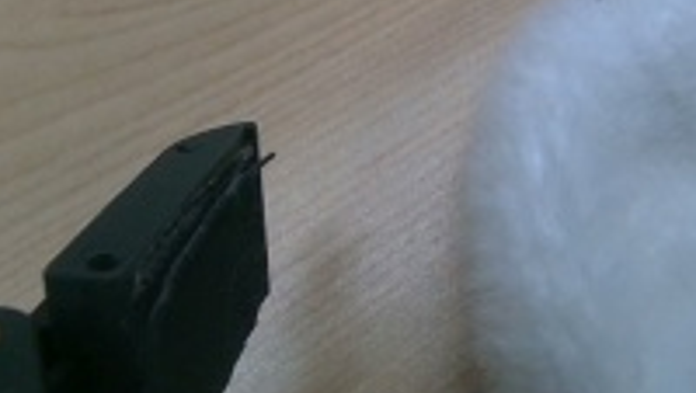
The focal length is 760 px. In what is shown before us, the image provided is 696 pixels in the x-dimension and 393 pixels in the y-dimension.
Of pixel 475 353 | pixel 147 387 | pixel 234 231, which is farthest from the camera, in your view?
pixel 475 353

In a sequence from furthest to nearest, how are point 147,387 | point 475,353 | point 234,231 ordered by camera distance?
point 475,353
point 234,231
point 147,387

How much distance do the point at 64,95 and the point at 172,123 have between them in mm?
22

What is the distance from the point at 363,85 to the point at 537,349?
59mm

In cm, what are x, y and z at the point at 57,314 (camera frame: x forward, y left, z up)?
(7.0, 2.5, -1.0)

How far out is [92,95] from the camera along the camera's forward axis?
0.504 ft

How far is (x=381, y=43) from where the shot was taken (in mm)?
149

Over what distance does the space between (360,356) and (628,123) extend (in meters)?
0.066

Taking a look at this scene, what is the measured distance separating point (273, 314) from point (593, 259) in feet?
0.193

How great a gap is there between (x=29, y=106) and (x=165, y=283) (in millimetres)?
96

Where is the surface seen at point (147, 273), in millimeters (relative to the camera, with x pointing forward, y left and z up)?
(71, 17, -7)

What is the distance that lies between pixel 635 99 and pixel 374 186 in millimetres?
53

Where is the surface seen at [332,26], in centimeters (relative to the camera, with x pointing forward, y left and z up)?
(15.1, 0.3, 3.4)

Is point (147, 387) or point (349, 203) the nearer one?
point (147, 387)

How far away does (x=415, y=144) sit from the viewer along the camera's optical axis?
0.473 feet

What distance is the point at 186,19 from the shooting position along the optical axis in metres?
0.155

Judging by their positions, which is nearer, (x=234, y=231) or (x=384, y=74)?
(x=234, y=231)

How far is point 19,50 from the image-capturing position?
0.157 metres

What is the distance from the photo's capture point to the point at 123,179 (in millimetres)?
149

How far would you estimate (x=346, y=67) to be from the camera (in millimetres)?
149

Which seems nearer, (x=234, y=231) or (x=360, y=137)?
(x=234, y=231)

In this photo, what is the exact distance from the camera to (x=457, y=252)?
139 millimetres

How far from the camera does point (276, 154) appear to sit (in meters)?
0.147
